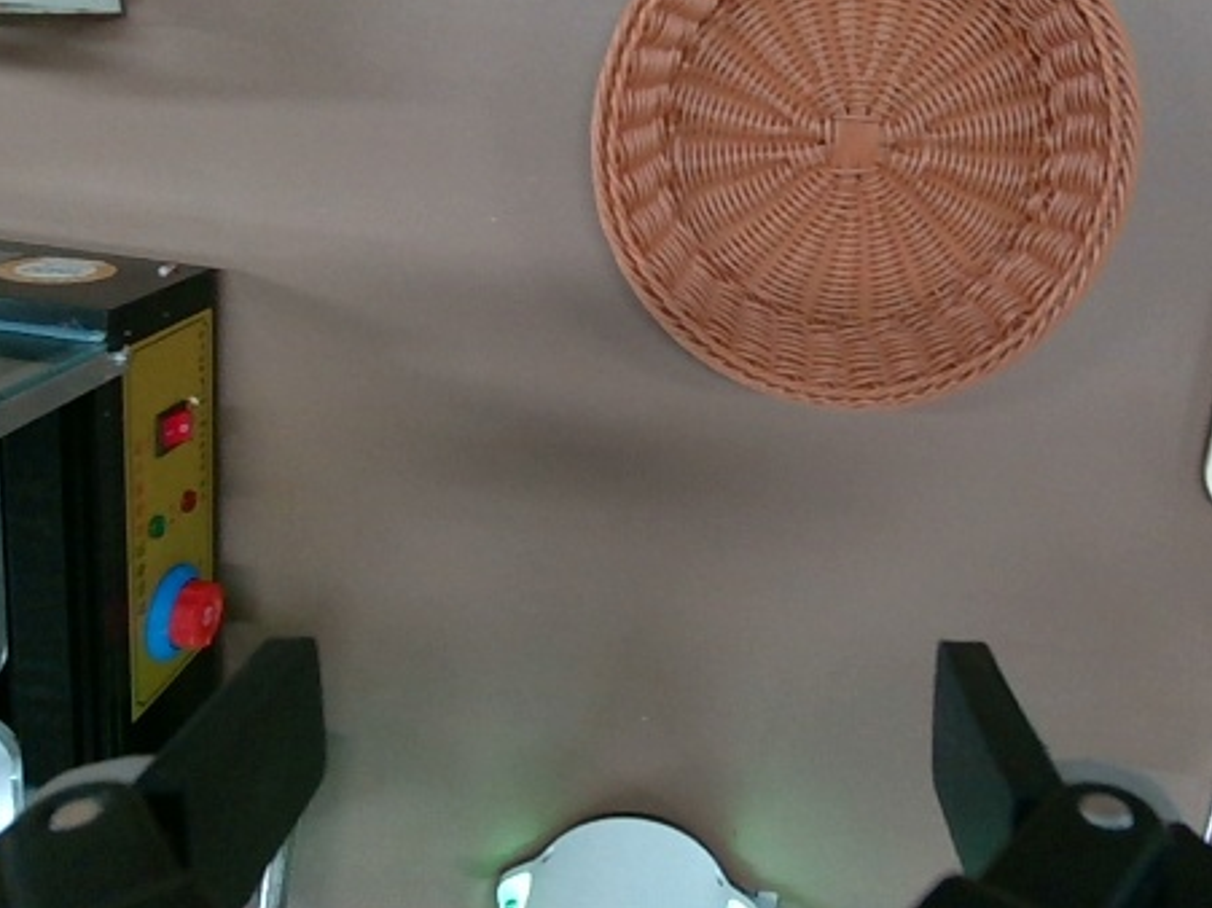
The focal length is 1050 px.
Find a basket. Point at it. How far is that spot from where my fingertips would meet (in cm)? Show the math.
Where the fingertips would meet: at (636, 656), depth ≈ 16.3 cm
Basket: at (863, 114), depth ≈ 59.4 cm
Forward = object depth − fingertip depth = 59.4 − 16.3 = 43.1 cm
Right of the fingertips ≈ 9.8 cm
Down from the fingertips ≈ -17.2 cm
Straight-line distance = √(forward² + right² + down²) = √(43.1² + 9.8² + (-17.2)²) = 47.4 cm
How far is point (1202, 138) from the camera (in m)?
0.605
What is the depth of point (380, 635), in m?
0.707
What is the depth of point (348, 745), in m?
0.730
